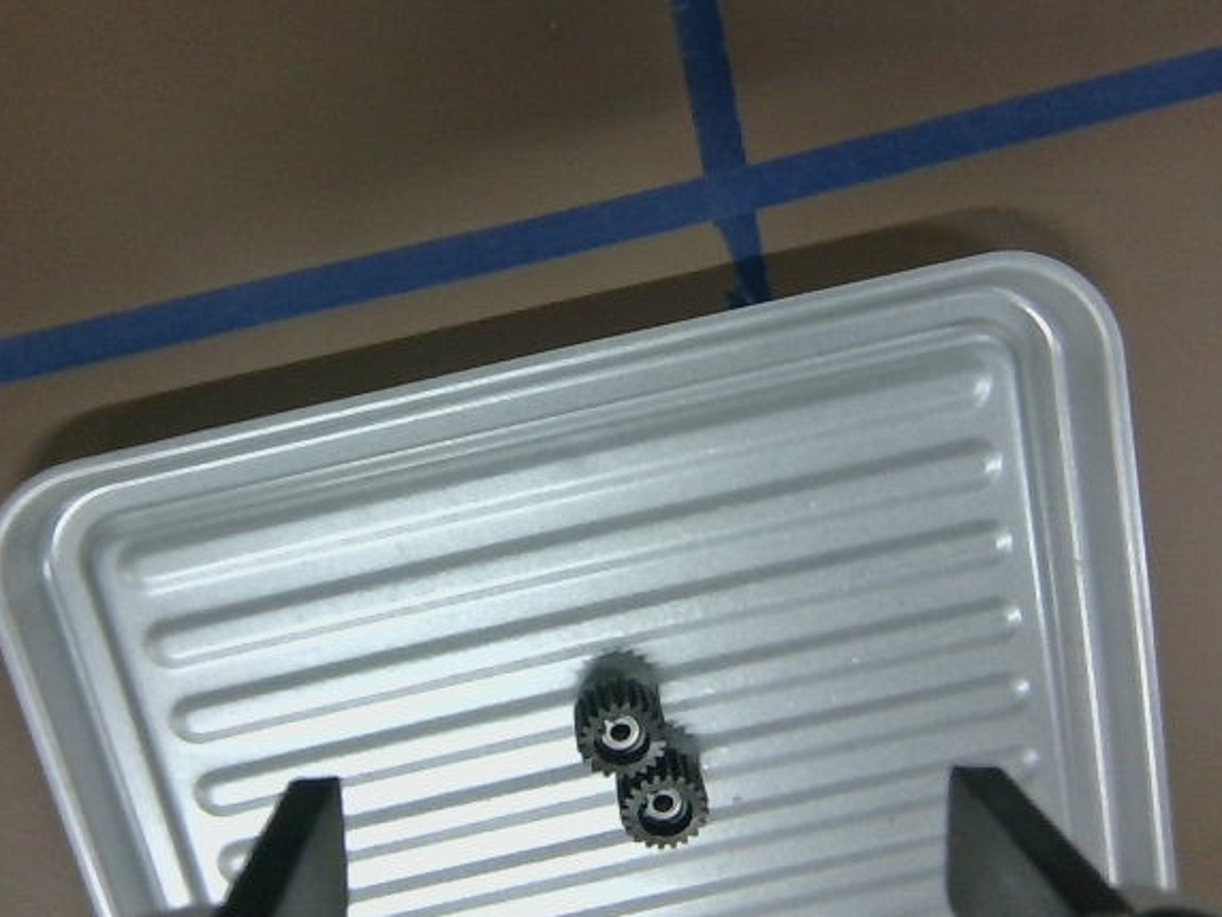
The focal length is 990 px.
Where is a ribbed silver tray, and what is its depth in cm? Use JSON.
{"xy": [522, 505], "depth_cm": 23.3}
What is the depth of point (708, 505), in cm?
23.5
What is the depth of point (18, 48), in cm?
21.1
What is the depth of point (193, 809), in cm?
24.4
